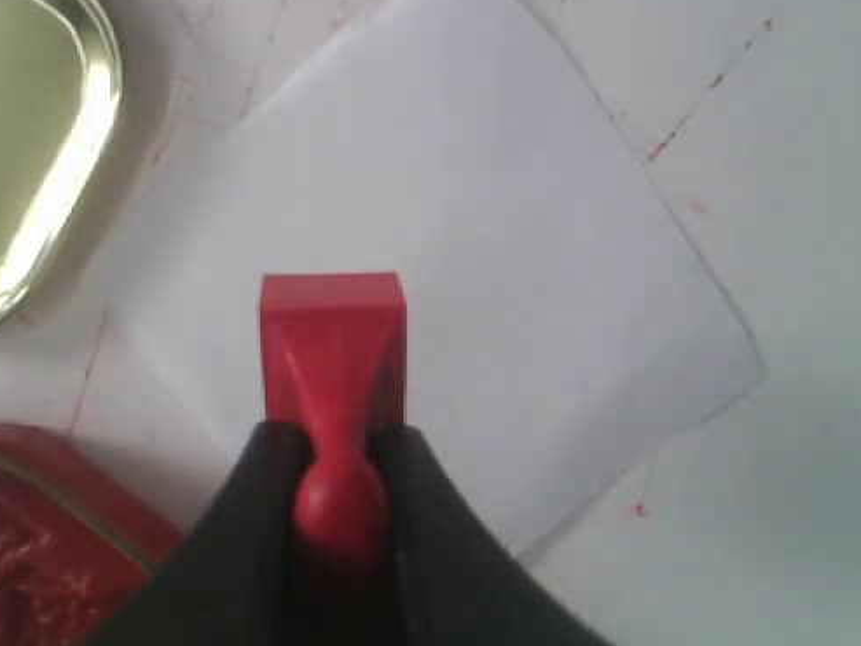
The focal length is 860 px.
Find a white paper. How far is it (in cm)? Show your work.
Location: (444, 151)
Opposite edges: (269, 102), (593, 493)
Span in pixels = √((593 − 269)² + (493 − 102)²) = 508 px
Physical span ≈ 11.1 cm
Depth = focal length × physical span ÷ span in pixels = 860 × 11.1 ÷ 508 = 18.8 cm
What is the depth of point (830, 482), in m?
0.19
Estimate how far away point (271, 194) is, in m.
0.18
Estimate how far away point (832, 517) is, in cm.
19.5
